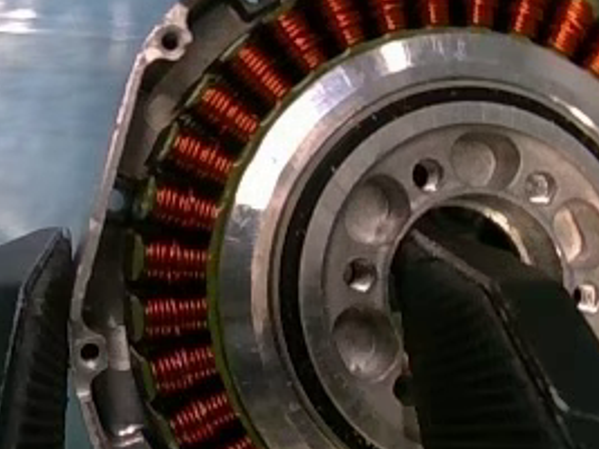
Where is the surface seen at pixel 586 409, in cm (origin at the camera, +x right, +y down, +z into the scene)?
(2.1, 1.4, 7.2)

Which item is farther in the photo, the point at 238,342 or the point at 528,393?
the point at 238,342

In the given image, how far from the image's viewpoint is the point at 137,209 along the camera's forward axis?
10.5cm

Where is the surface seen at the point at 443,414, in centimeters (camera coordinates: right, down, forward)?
(1.4, 1.9, 9.3)

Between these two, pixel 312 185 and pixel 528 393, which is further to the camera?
pixel 312 185

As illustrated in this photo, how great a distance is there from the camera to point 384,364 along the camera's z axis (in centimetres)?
10.8

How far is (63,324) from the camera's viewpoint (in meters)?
0.093

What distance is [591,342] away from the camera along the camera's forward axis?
79 millimetres

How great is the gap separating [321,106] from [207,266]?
0.90 inches

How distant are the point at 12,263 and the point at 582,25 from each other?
0.242ft

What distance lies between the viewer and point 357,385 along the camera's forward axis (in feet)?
0.345

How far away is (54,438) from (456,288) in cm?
4.1

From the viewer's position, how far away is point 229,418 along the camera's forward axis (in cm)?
10.5

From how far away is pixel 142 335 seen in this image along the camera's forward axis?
10.3cm

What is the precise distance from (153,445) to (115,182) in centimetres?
3.1

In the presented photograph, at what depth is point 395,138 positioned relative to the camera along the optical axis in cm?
10.6

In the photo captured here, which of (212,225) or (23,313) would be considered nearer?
(23,313)

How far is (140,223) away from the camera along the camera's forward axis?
0.343ft

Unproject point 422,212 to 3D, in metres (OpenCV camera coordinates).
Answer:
(0.014, -0.001, 0.108)

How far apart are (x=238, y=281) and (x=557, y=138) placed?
4.2cm
